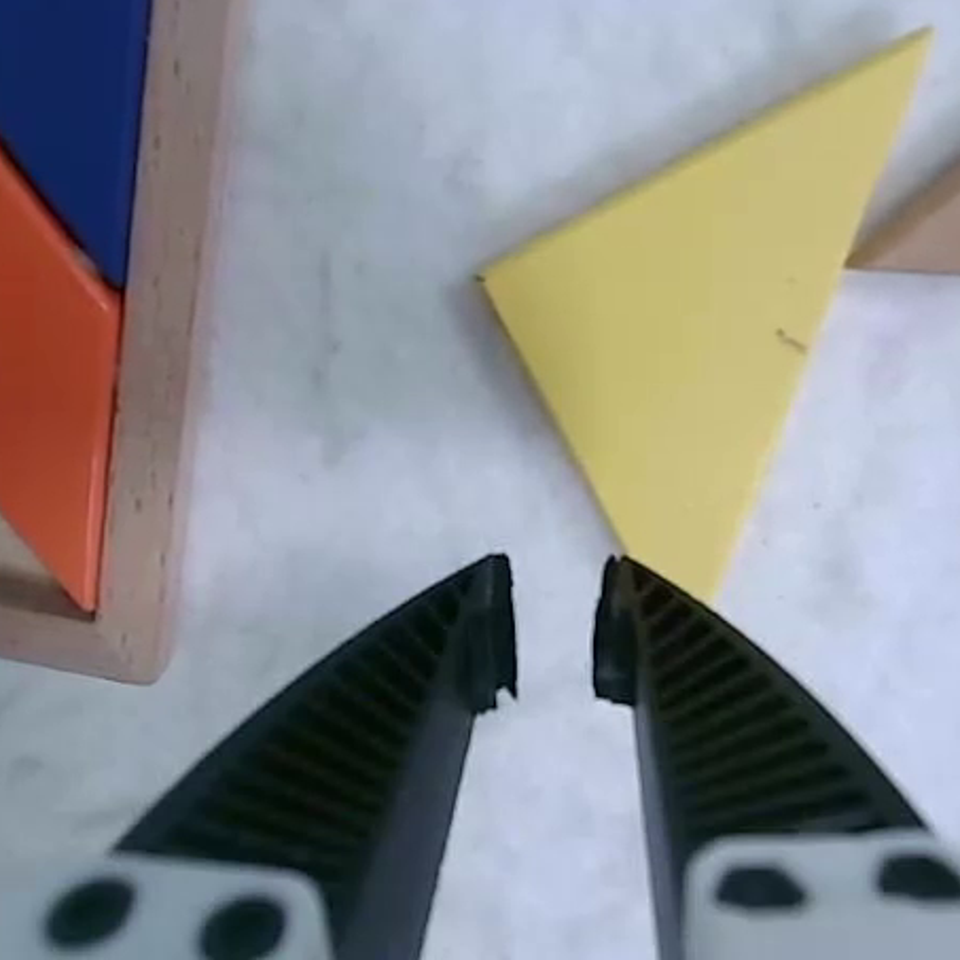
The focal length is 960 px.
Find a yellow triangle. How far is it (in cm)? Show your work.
Location: (664, 314)
Opposite edges: (575, 220), (821, 317)
Apparent size = sqrt((821 - 575)^2 + (317 - 220)^2) = 264 px
Real size: about 3.7 cm
Depth = focal length * real size / apparent size = 960 * 3.7 / 264 = 13.5 cm
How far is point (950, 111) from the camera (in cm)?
13.1
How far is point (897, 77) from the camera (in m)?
0.12
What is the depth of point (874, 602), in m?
0.15
